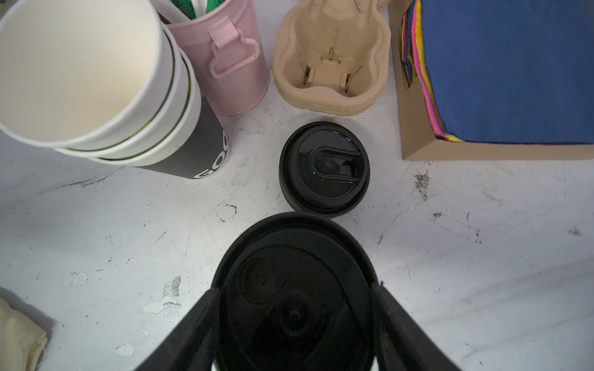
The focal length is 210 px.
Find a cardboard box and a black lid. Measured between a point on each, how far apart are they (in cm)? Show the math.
Cardboard box: pixel (423, 147), depth ≈ 19.5 cm
Black lid: pixel (324, 161), depth ≈ 19.2 cm
Gap in the image plane ≈ 9.4 cm
Depth gap = 19.5 - 19.2 = 0.3 cm
Total distance = sqrt(gap in the image plane^2 + depth gap^2) = sqrt(9.4^2 + 0.3^2) = 9.4 cm
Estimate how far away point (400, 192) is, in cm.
22.7
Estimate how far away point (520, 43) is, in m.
0.196
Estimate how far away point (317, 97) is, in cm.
18.4
